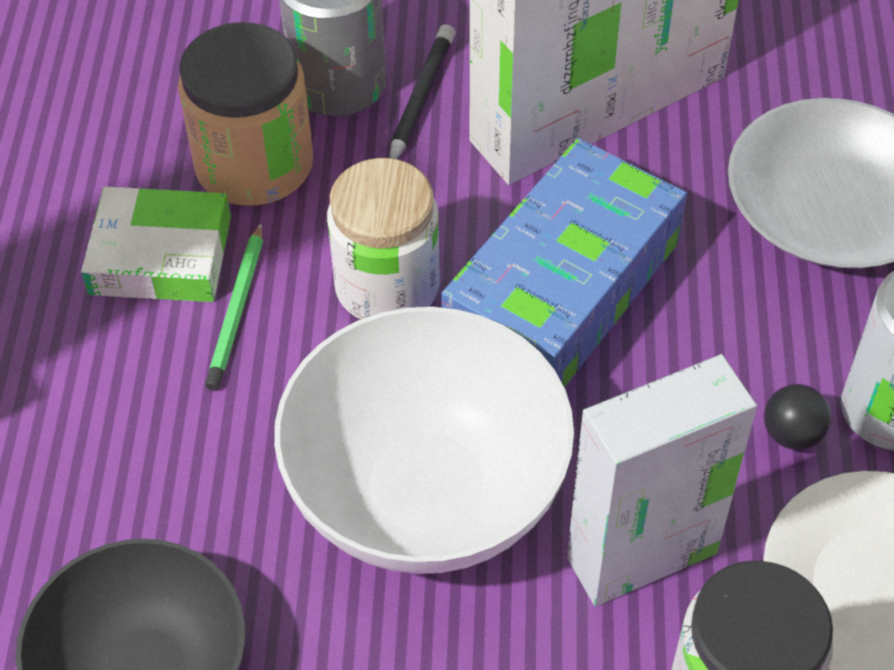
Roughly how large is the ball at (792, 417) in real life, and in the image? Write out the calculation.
True span ≈ 4.2 cm
Edge pixels: (764, 417), (830, 417)
Span in the image = 830 - 764 = 66 px
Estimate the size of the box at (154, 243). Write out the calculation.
True span ≈ 9.3 cm
Edge pixels: (89, 240), (223, 247)
Span in the image = √((223 - 89)² + (247 - 240)²) = 134 px
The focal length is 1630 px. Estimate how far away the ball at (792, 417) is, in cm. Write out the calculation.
Distance = focal length · true span / span in the image = 1630 · 4.2 / 66 = 103.7 cm
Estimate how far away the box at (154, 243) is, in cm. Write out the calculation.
Distance = focal length · true span / span in the image = 1630 · 9.3 / 134 = 113.1 cm
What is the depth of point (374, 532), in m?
1.027
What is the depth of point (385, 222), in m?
1.052
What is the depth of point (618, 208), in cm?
111.2
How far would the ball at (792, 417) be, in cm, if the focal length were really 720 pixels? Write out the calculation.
Distance = focal length · true span / span in the image = 720 · 4.2 / 66 = 45.8 cm
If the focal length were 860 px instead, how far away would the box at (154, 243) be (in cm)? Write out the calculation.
Distance = focal length · true span / span in the image = 860 · 9.3 / 134 = 59.7 cm
